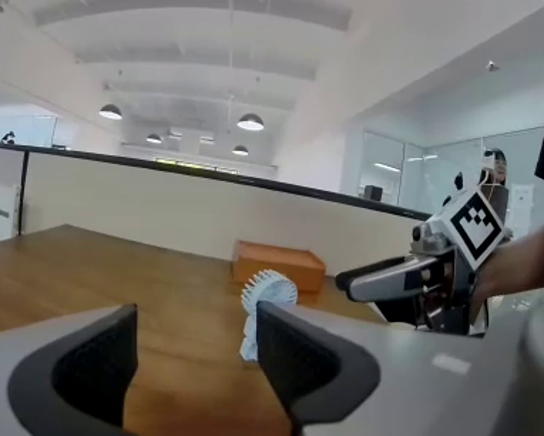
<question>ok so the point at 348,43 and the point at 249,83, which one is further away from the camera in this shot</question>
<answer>the point at 249,83</answer>
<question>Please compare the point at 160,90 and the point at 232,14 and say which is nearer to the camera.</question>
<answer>the point at 232,14</answer>
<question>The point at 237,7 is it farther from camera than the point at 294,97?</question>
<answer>nope</answer>
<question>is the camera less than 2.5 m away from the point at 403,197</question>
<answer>nope</answer>
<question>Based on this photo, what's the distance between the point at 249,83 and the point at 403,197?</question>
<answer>4.02 m</answer>
